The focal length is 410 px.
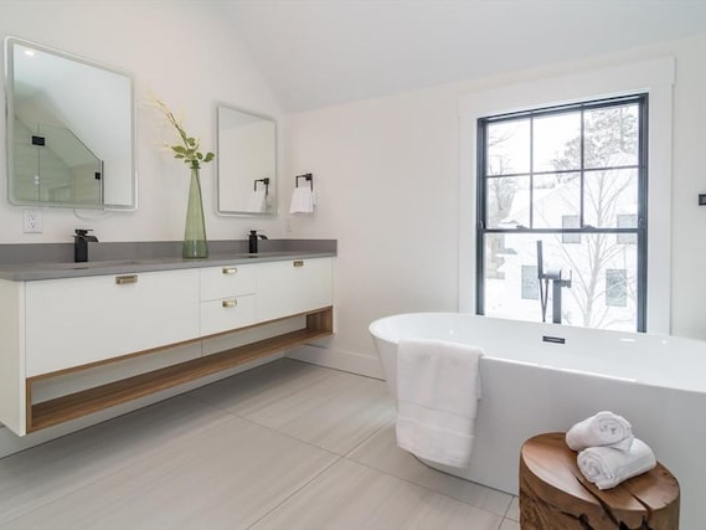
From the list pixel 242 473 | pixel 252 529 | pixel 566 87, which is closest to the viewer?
pixel 252 529

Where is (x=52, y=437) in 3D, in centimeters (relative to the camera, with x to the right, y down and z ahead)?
(-162, 93, 226)

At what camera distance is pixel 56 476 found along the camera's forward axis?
1.93 meters

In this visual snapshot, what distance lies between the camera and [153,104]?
2.70 meters

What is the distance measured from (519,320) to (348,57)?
2.20 m

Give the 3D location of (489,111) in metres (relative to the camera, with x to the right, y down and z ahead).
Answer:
(0.91, -1.02, 2.72)

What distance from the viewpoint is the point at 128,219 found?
2601mm

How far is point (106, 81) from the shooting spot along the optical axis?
2.46 m

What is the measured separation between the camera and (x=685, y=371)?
2020 millimetres

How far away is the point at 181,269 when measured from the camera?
7.64 feet

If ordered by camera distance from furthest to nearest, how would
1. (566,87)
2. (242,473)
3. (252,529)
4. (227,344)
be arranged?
1. (227,344)
2. (566,87)
3. (242,473)
4. (252,529)

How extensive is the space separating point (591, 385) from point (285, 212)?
112 inches

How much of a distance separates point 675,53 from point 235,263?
2.75 meters

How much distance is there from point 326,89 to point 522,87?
1515 millimetres

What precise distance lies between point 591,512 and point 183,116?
3.07m

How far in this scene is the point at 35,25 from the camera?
7.14 feet

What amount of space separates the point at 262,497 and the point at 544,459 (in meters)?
1.16

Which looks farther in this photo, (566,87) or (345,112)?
(345,112)

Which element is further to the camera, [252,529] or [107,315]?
[107,315]

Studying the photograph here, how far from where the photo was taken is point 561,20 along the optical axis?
227cm

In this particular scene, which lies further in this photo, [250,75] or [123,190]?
[250,75]

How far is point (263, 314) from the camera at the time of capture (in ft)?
9.38

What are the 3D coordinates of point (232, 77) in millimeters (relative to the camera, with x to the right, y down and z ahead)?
(-938, -1461, 3236)
